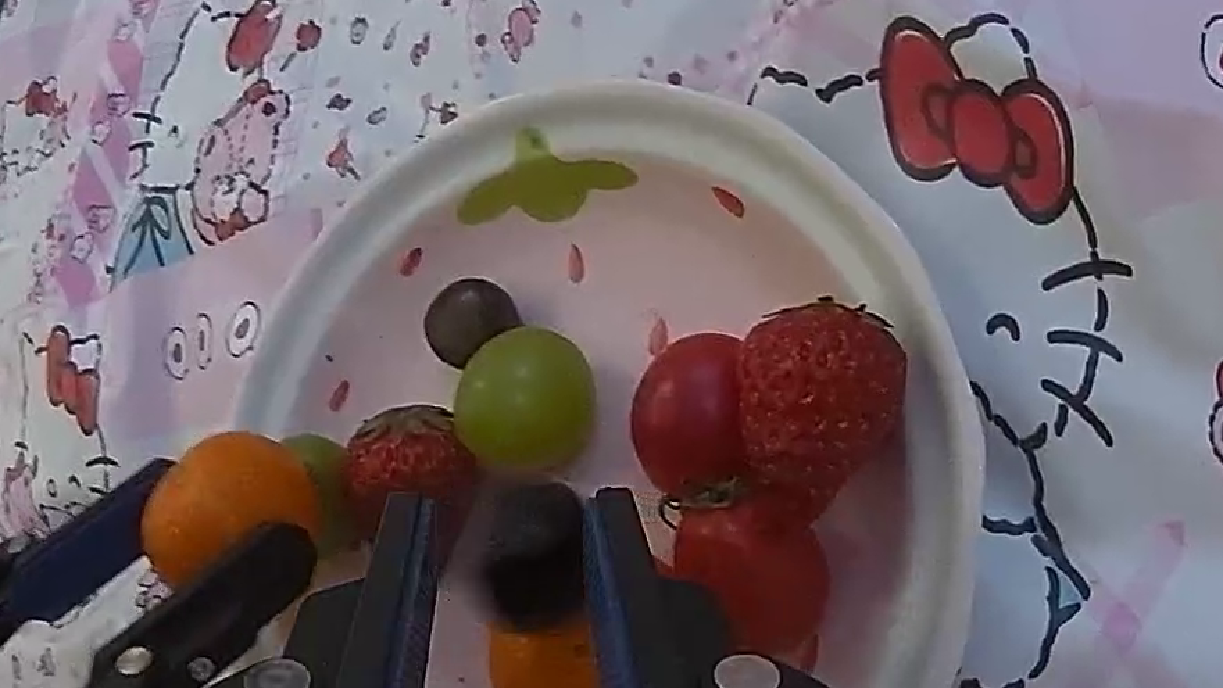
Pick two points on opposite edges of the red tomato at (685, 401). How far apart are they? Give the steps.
Physical size ≈ 3.0 cm
Endpoints: (683, 337), (689, 491)
Apparent size = √((689 − 683)² + (491 − 337)²) = 154 px
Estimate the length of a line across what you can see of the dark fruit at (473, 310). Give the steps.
Physical size ≈ 2.5 cm
Endpoints: (429, 344), (505, 288)
Apparent size = √((505 − 429)² + (344 − 288)²) = 94 px
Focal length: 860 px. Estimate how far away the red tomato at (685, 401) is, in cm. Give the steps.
Distance = focal length × physical size / apparent size = 860 × 3.0 / 154 = 16.8 cm
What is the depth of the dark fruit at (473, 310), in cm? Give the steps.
Distance = focal length × physical size / apparent size = 860 × 2.5 / 94 = 22.9 cm
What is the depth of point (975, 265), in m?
0.145
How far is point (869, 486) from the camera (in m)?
0.146
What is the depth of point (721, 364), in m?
0.161
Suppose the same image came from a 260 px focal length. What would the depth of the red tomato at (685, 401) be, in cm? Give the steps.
Distance = focal length × physical size / apparent size = 260 × 3.0 / 154 = 5.1 cm
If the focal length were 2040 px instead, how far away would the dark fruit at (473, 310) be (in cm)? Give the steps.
Distance = focal length × physical size / apparent size = 2040 × 2.5 / 94 = 54.3 cm
